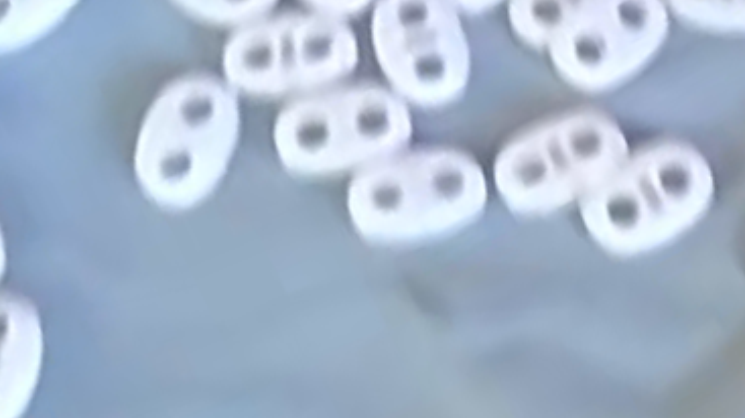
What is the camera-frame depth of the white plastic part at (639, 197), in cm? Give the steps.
Edge pixels: (701, 151), (604, 251)
True span parallel to the image plane ~ 2.3 cm
Apparent span = sqrt((701 - 604)**2 + (251 - 151)**2) = 139 px
Focal length ~ 1440 px
Depth = focal length * true span / apparent span = 1440 * 2.3 / 139 = 23.8 cm
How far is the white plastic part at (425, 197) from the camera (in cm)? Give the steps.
Edge pixels: (346, 197), (487, 197)
True span parallel to the image plane ~ 2.3 cm
Apparent span = 487 - 346 = 141 px
Depth = focal length * true span / apparent span = 1440 * 2.3 / 141 = 23.5 cm
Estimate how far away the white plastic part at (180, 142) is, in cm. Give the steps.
Edge pixels: (186, 76), (186, 210)
True span parallel to the image plane ~ 2.2 cm
Apparent span = 210 - 76 = 134 px
Depth = focal length * true span / apparent span = 1440 * 2.2 / 134 = 23.6 cm
